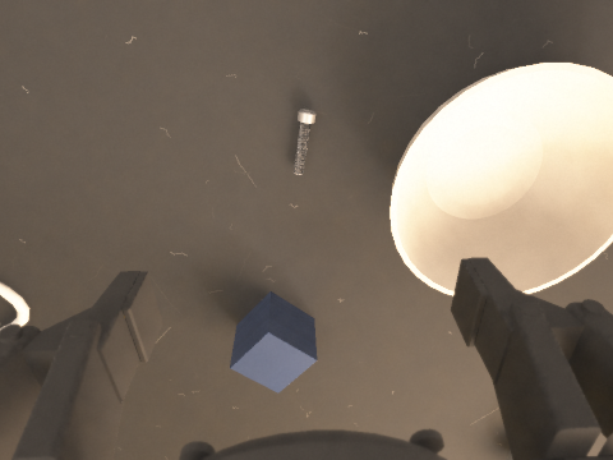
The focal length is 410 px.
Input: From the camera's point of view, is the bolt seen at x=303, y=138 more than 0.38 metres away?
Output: no
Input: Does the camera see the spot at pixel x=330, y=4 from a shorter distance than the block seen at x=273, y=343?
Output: yes
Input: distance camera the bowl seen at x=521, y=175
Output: 24.0 centimetres
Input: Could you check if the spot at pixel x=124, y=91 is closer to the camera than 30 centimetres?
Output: yes
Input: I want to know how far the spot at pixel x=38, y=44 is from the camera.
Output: 20.2 centimetres
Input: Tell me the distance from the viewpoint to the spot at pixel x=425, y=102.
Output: 22.1 centimetres
